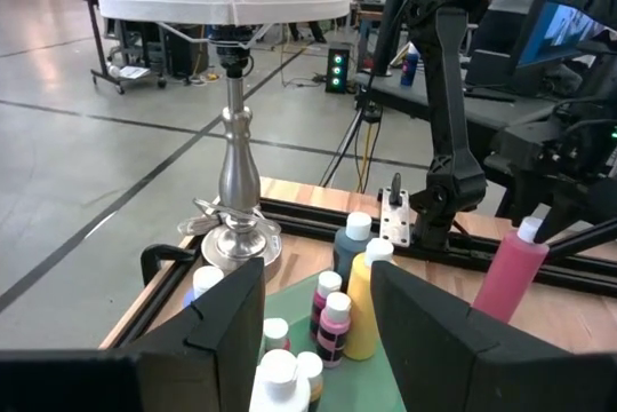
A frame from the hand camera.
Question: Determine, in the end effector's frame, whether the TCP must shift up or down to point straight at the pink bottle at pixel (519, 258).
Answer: Down.

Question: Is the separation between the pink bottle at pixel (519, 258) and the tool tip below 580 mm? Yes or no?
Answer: Yes.

